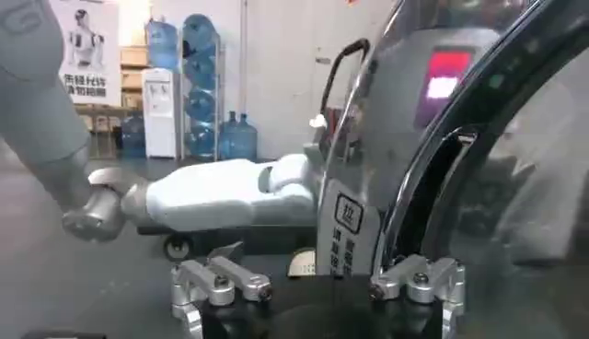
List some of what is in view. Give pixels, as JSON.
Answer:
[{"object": "robot poster", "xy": [86, 50]}]

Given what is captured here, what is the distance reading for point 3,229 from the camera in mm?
1101

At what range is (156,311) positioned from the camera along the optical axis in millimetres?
748

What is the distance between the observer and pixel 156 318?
2.374ft
